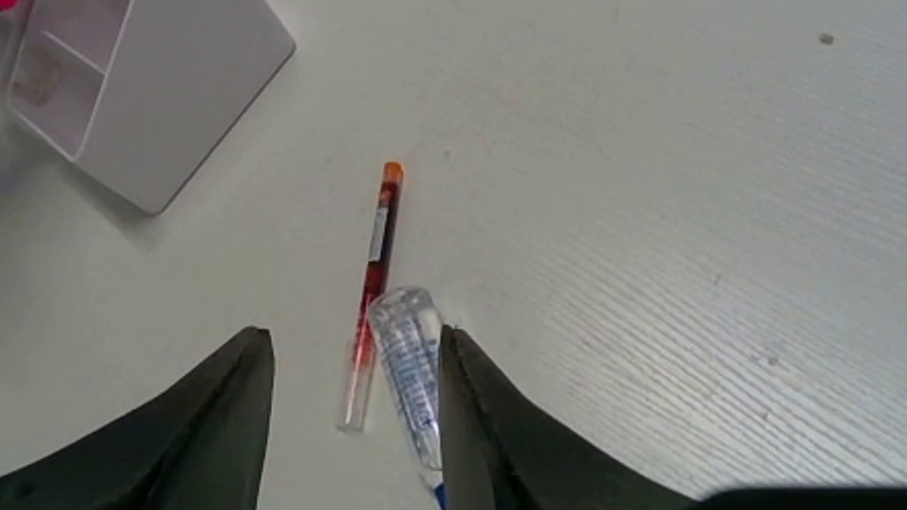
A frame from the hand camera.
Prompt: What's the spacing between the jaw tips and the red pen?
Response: 11.1in

